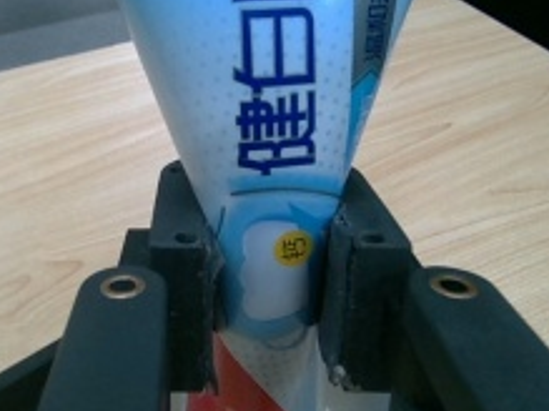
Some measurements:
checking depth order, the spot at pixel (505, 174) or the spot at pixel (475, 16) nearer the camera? The spot at pixel (505, 174)
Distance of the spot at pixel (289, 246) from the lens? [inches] 3.4 inches
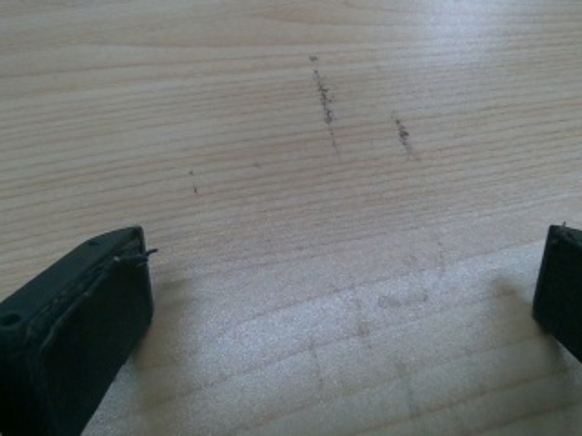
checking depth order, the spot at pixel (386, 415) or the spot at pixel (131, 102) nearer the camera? The spot at pixel (386, 415)
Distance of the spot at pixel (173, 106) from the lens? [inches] 5.0 inches
